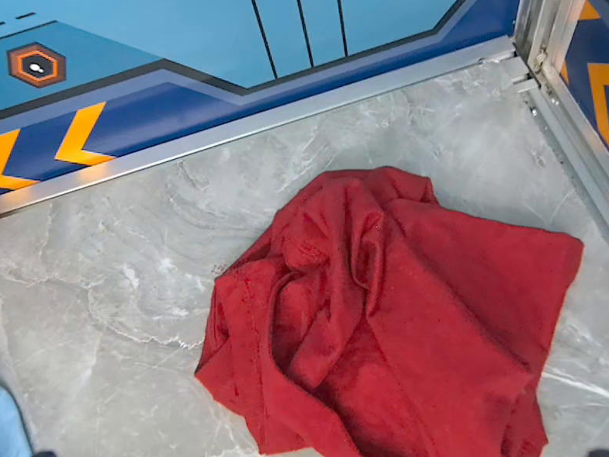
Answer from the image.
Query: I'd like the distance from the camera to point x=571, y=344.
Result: 377 mm.
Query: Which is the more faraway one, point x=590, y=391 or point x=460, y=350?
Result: Point x=590, y=391 is deeper.
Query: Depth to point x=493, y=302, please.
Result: About 366 mm from the camera.
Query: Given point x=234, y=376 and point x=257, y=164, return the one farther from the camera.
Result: The more distant is point x=257, y=164.
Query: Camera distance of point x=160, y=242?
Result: 470 mm, roughly.
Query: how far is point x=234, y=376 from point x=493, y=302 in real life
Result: 190 mm
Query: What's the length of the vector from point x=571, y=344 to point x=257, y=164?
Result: Approximately 293 mm.
